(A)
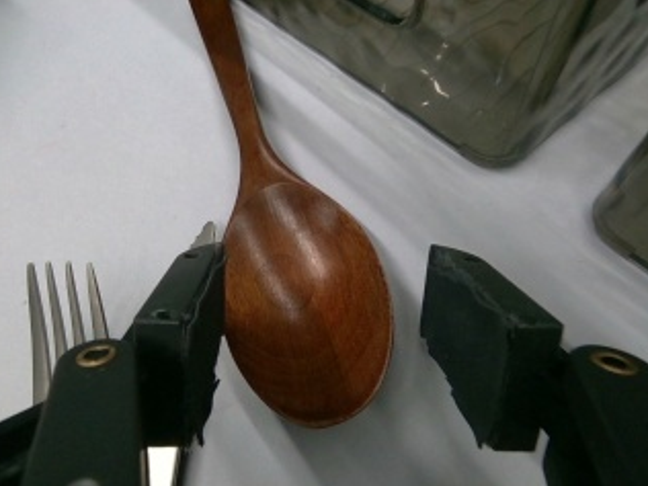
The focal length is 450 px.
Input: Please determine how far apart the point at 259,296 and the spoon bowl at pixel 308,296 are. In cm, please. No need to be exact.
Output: 1 centimeter
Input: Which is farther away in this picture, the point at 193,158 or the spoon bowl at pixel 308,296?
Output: The point at 193,158
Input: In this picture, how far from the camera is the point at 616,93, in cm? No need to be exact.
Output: 14 centimeters
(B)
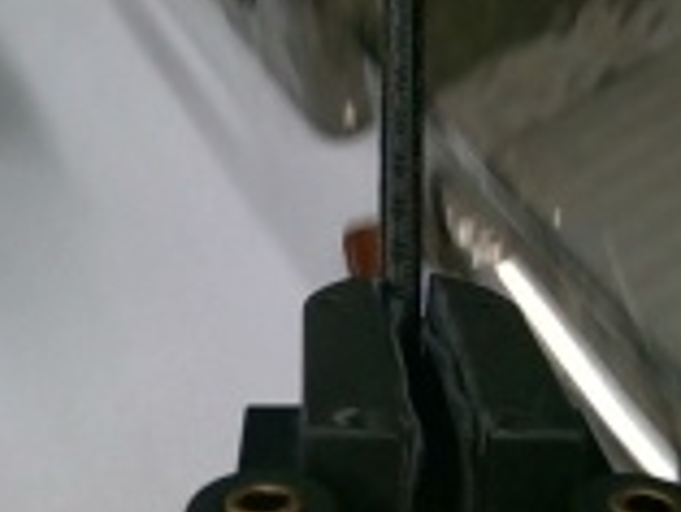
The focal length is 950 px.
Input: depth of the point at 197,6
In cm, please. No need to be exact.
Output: 34 centimeters
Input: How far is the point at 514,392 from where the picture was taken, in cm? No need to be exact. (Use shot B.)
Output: 8 centimeters
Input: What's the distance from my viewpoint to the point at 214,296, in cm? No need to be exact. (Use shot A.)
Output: 8 centimeters
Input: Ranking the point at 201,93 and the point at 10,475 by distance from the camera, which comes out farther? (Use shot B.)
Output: The point at 201,93
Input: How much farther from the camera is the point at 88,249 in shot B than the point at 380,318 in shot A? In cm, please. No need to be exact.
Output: 20 centimeters
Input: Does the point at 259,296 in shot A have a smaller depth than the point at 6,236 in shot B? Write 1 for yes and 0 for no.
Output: 1
